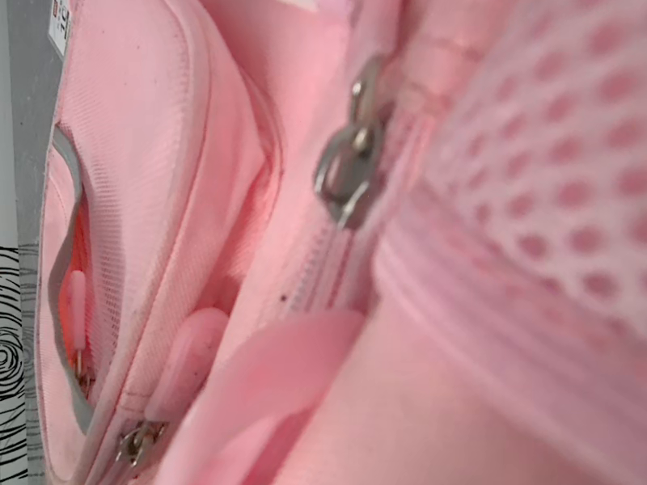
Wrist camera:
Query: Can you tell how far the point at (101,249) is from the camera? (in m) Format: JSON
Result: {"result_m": 0.162}
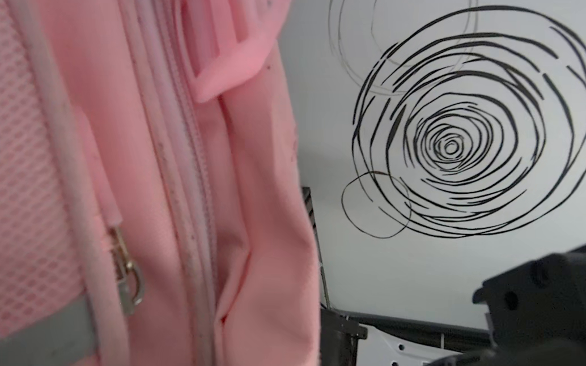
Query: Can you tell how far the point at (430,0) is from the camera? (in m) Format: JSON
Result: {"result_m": 0.539}
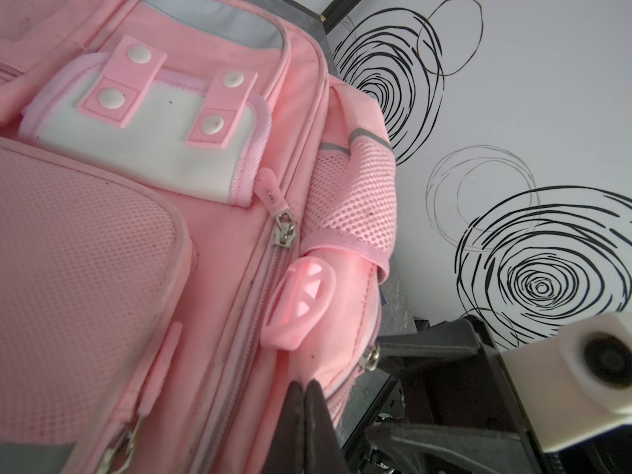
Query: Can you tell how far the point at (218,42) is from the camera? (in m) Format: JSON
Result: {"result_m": 0.183}
